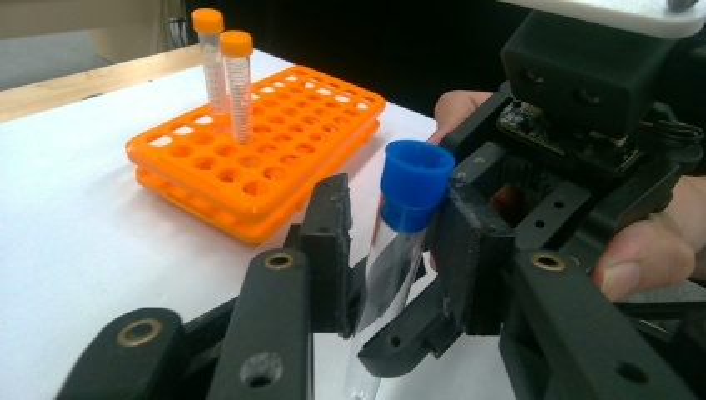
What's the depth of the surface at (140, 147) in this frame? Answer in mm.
about 260 millimetres
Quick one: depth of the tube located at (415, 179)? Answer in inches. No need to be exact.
about 4 inches
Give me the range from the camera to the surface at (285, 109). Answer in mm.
about 348 millimetres
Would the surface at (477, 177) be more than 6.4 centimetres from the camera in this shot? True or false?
true
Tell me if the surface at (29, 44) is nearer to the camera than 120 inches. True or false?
true
